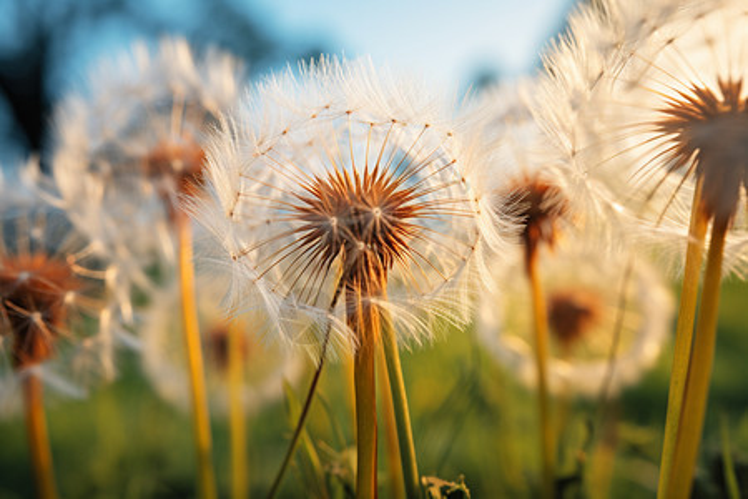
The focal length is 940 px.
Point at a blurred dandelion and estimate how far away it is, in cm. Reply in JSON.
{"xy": [140, 145], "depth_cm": 21.4}
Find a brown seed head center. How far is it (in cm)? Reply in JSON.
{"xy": [358, 223], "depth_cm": 14.3}
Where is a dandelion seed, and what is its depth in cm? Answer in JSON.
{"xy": [343, 202], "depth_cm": 14.5}
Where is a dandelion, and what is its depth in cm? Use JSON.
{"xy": [582, 321], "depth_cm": 24.9}
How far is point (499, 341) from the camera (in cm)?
22.8
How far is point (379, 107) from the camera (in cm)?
14.8
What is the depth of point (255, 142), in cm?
15.2
